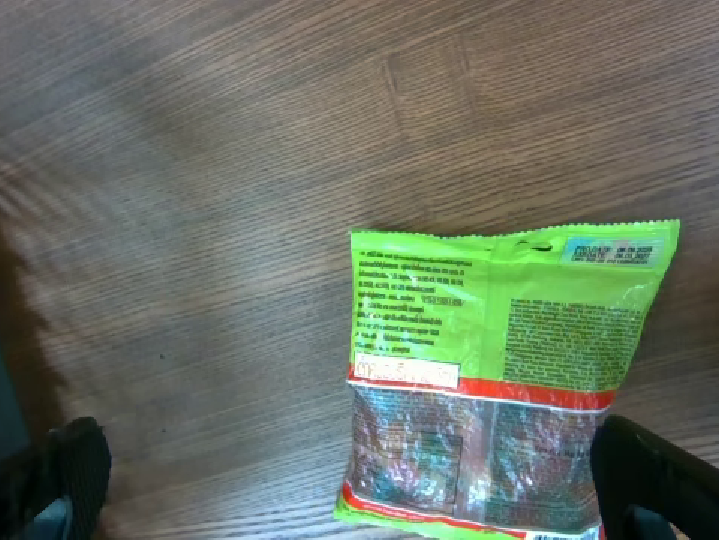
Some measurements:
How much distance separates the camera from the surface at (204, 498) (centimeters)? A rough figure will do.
28cm
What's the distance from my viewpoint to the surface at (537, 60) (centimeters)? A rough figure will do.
23cm
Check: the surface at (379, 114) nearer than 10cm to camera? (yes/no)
no
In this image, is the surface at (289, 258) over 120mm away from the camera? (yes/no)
yes
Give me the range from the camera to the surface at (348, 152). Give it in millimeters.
249mm
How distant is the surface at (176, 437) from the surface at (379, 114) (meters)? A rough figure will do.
0.21m
